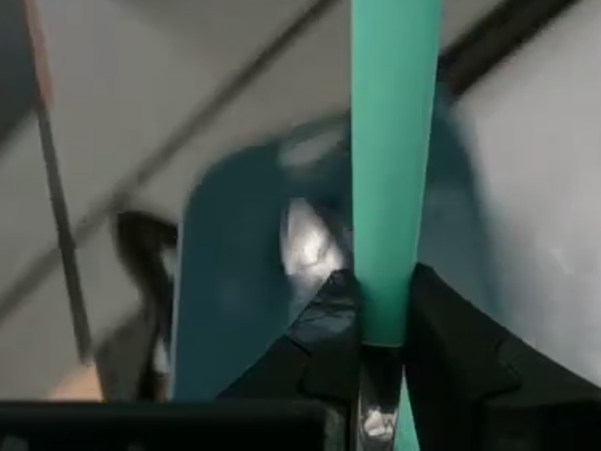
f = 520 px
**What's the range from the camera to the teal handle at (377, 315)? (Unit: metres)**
Approximately 0.11m.

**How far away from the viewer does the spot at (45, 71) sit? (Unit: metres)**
Approximately 2.45m.

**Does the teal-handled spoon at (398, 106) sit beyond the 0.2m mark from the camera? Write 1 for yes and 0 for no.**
0

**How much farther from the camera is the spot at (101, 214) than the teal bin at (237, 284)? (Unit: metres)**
Approximately 1.62m.

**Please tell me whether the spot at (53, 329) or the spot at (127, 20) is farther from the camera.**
The spot at (127, 20).

